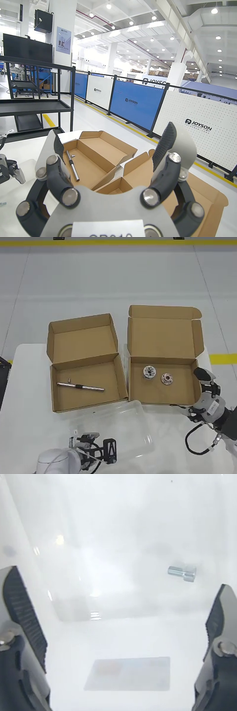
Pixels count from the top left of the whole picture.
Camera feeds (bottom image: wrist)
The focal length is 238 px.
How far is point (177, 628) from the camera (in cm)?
20.9
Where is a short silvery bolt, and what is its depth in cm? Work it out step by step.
Location: (183, 572)
Edge pixels: (167, 572), (195, 575)
Size in pixels = √((195 - 167)² + (575 - 572)²) = 28 px
True size ≈ 2.1 cm
Distance from the camera = focal length · true size / size in pixels = 238 · 2.1 / 28 = 17.9 cm
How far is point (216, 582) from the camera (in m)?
0.184
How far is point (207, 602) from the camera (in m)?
0.192
